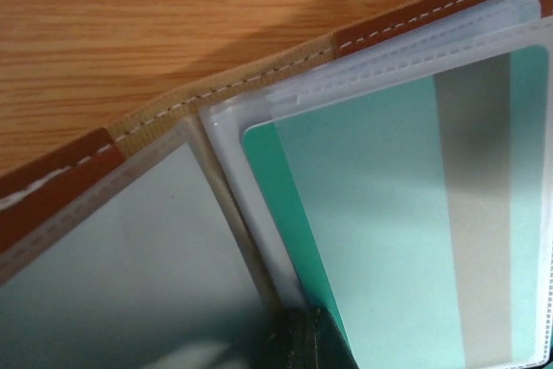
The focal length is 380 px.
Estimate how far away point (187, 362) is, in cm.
8.8
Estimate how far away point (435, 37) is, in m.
0.071
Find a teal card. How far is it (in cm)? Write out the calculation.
Pixel: (402, 189)
Endpoints: (296, 270), (541, 200)
Apparent span = √((541 - 296)² + (270 - 200)²) = 255 px
Physical span ≈ 5.5 cm
Distance = focal length × physical span / apparent span = 380 × 5.5 / 255 = 8.2 cm
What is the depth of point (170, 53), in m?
0.063
